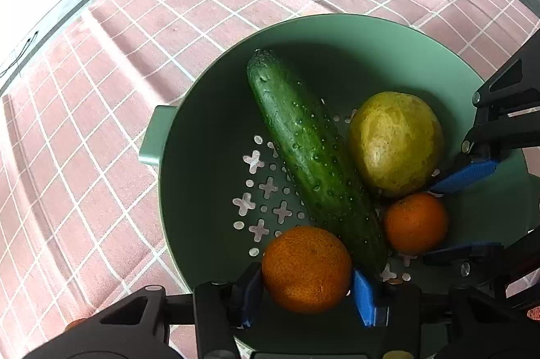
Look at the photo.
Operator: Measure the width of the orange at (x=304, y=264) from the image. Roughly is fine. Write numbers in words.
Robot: Four centimetres.
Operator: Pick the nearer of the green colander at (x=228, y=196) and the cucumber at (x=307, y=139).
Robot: The cucumber.
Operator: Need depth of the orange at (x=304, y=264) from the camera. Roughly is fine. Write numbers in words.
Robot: Fourteen centimetres.
